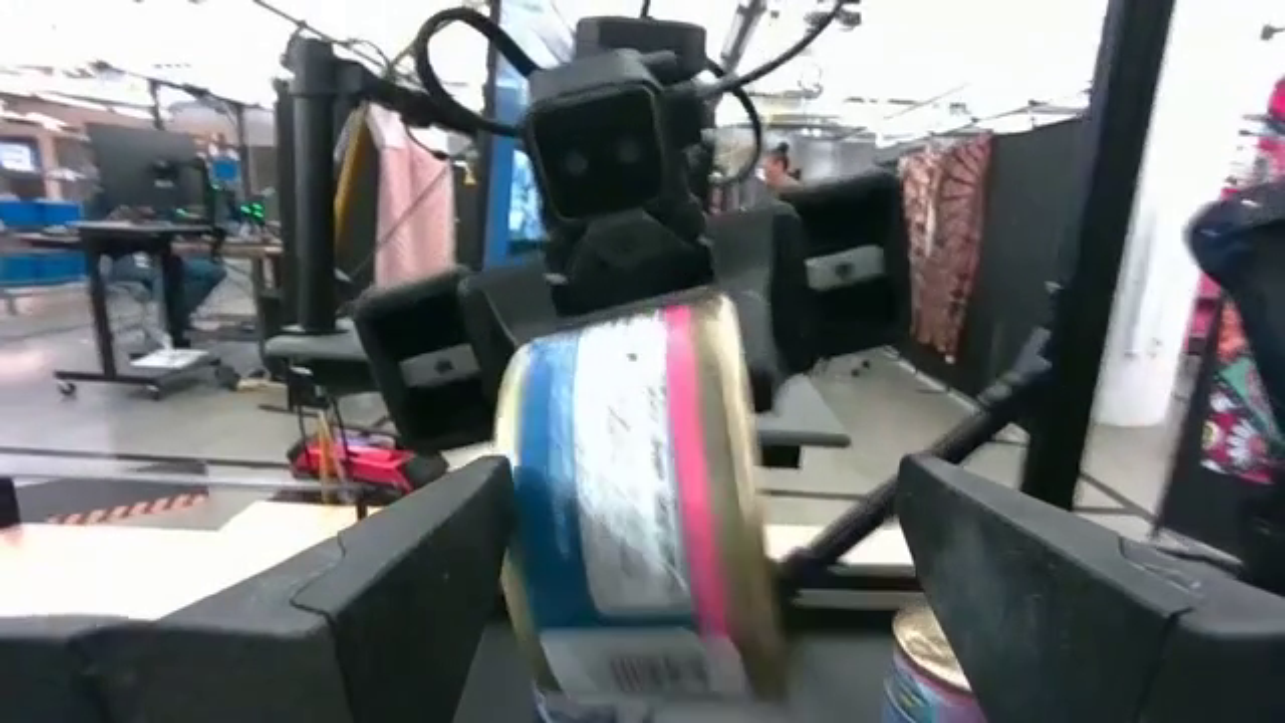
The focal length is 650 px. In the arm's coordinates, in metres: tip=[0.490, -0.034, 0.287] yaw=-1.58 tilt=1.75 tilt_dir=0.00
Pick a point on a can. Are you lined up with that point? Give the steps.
Can: at (633, 501)
Spot straight below the gripper: (708, 480)
Offset right in the picture ≈ -0.012 m
Offset up in the picture ≈ -0.005 m
Picture right, in the arm's axes = (cos(yaw), sin(yaw)) = (cos(-1.58), sin(-1.58)) = (-0.009, -1.000)
Picture up, in the arm's axes = (-sin(yaw), cos(yaw)) = (1.000, -0.009)
Move = offset right * picture right + offset up * picture up = -0.012 * (-0.009, -1.000) + (-0.005) * (1.000, -0.009) = (-0.005, 0.012) m
Goal = tip + move = (0.490, -0.034) + (-0.005, 0.012) = (0.485, -0.022) m
Length of the move = sqrt((-0.005)^2 + 0.012^2) = 0.013 m
Lined up (within 0.02 m)? 0.013 < 0.02, so yes
